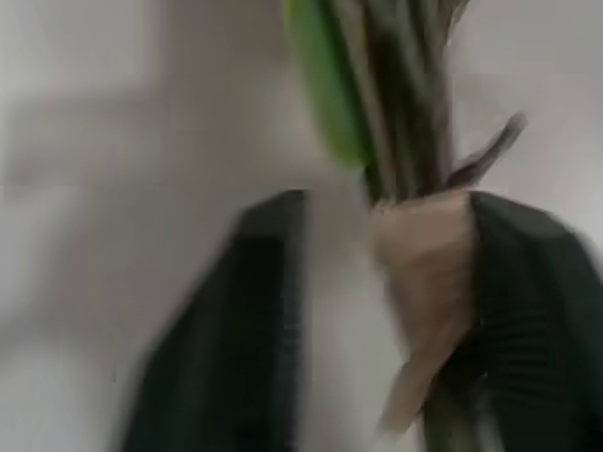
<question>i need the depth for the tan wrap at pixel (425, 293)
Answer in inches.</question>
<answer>Approx. 3.7 in.</answer>
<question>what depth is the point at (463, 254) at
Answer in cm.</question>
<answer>Approx. 9.2 cm.</answer>
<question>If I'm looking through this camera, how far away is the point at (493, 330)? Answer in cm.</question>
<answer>Approx. 8.3 cm.</answer>
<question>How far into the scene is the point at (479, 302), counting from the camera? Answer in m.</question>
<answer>Approx. 0.088 m.</answer>
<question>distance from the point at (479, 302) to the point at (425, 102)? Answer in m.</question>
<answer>Approx. 0.030 m.</answer>
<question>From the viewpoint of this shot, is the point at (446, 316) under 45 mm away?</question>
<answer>Nope.</answer>
